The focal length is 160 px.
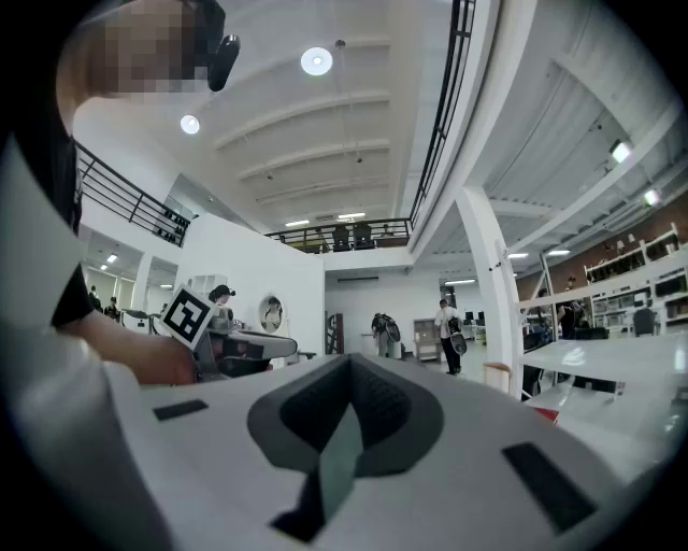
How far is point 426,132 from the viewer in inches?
106.19

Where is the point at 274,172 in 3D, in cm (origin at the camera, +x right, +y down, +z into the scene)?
(-261.4, -349.0, 481.2)

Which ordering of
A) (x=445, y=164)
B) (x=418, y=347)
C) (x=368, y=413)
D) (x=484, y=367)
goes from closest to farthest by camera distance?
(x=368, y=413)
(x=484, y=367)
(x=445, y=164)
(x=418, y=347)

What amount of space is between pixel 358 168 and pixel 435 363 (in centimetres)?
633.2

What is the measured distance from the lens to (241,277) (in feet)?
8.205

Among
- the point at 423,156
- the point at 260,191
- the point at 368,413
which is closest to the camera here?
the point at 368,413

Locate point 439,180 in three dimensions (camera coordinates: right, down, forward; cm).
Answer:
(106.5, -111.1, 164.1)

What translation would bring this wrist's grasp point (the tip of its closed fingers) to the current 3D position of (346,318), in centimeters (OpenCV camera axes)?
(-8.6, 124.2, 447.4)

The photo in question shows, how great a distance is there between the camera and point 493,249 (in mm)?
1123

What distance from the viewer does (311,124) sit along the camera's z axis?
134.21 inches

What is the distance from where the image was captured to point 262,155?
4.181 meters

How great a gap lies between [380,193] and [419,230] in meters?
4.040

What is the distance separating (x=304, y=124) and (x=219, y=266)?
164.20 inches

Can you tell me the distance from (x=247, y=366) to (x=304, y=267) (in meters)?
2.289

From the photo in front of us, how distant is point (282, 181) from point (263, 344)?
6547 millimetres

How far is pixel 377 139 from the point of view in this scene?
12.902 feet

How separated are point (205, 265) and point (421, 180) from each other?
464.9 centimetres

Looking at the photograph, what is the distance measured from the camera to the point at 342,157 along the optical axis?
14.609ft

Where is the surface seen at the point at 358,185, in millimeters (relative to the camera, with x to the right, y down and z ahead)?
(320, -3269, 5618)

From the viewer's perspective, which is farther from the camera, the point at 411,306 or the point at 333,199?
the point at 333,199

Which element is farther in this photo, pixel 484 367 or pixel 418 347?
pixel 418 347

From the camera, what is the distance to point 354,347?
4.351 metres

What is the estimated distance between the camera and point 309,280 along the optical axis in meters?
2.346

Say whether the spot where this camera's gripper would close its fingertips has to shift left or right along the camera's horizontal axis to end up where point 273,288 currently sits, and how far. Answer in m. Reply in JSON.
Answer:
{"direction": "left", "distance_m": 1.178}

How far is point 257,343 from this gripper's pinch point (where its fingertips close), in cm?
15.2

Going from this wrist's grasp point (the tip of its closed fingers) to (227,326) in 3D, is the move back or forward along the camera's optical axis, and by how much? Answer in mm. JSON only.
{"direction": "forward", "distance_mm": 88}

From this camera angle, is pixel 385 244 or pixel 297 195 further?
pixel 297 195
